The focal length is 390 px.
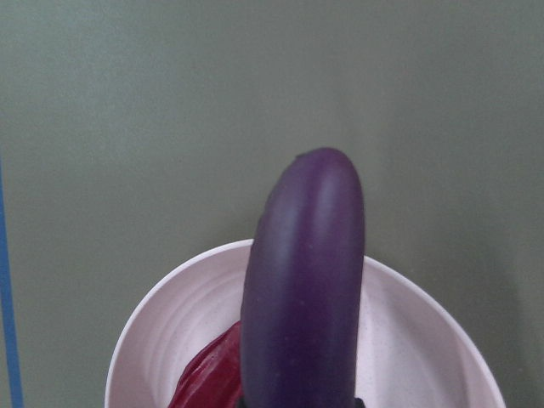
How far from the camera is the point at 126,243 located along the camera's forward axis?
0.219m

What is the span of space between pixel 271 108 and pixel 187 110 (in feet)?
0.151

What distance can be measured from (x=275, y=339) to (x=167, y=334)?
0.083 metres

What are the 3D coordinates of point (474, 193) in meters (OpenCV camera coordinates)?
(0.091, -0.006, 0.177)

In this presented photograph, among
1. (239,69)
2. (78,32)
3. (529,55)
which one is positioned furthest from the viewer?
(78,32)

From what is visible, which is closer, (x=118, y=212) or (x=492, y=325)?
(x=492, y=325)

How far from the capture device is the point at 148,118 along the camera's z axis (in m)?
0.214

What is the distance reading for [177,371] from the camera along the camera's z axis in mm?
206

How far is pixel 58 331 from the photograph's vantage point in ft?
0.765

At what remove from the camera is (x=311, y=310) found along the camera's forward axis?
14.5 centimetres

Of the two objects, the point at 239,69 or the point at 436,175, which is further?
the point at 239,69

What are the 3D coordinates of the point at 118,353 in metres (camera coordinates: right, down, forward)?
(-0.078, 0.075, 0.199)

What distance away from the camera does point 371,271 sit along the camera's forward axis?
0.556 ft

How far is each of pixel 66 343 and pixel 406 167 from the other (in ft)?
0.703

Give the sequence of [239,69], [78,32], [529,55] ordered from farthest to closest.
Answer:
[78,32] → [239,69] → [529,55]

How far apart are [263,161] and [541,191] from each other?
12.5cm

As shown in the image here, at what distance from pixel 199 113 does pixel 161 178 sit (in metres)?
0.041

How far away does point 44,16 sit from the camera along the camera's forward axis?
0.750 ft

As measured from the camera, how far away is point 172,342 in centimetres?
20.4

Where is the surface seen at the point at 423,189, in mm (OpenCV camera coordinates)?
(70, -8, 182)

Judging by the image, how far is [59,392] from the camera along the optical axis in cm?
23.4

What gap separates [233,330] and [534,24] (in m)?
0.194

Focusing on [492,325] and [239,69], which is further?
[239,69]
